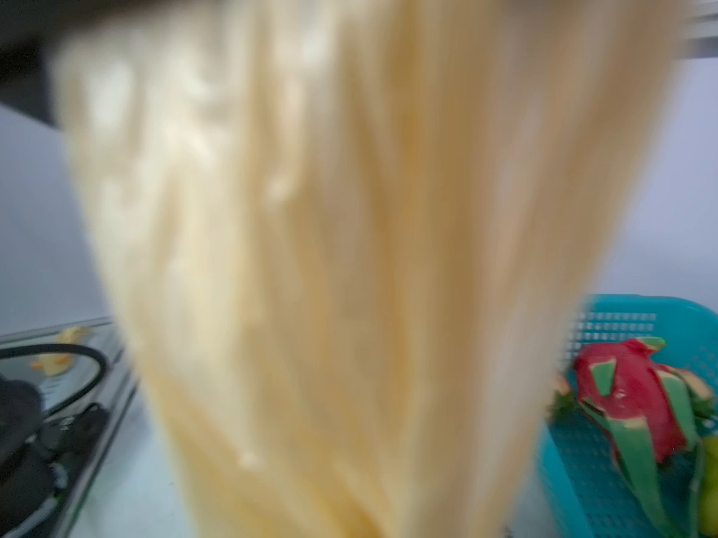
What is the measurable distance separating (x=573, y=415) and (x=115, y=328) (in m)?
0.72

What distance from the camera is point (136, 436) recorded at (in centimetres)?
39.2

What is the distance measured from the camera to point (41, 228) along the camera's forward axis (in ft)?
1.67

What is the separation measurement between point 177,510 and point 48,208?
1.539 ft

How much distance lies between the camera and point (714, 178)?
1.075 feet

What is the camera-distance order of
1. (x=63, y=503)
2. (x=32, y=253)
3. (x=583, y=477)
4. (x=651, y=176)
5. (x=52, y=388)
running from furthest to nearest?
(x=32, y=253) → (x=52, y=388) → (x=651, y=176) → (x=63, y=503) → (x=583, y=477)

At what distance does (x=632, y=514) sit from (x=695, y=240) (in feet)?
1.02

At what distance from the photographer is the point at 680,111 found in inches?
13.69

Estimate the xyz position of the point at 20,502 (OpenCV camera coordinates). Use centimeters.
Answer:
(-31.0, 20.1, 30.4)

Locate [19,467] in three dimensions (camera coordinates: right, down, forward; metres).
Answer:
(-0.310, 0.171, 0.303)

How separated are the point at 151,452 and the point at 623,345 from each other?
0.56m

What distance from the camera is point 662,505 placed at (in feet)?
0.85

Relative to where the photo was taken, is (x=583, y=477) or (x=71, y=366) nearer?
(x=583, y=477)

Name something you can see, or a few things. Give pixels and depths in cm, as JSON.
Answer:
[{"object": "dragon fruit", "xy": [628, 391], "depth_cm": 29.0}]

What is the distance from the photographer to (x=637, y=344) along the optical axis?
1.062 feet

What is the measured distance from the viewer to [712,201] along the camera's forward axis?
0.33 meters

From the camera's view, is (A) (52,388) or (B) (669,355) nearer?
(B) (669,355)

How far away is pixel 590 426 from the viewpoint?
341 mm
